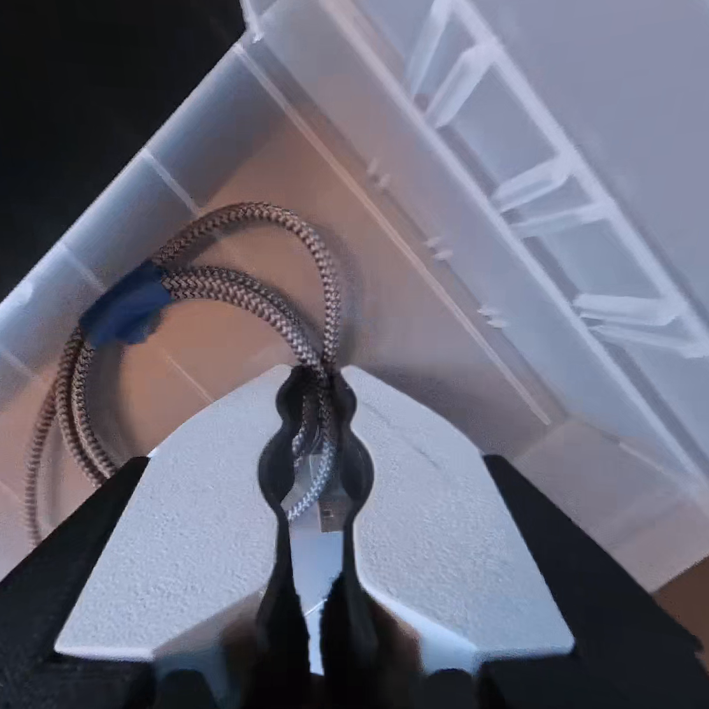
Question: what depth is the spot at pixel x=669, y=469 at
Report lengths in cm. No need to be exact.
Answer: 11cm

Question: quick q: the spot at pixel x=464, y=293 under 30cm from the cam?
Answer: Yes

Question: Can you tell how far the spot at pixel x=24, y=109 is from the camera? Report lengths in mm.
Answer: 89mm

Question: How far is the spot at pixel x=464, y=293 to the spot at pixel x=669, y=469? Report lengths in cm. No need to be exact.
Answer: 6cm

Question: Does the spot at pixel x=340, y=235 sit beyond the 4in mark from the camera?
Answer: Yes

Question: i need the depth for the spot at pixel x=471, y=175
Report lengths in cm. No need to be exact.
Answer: 9cm

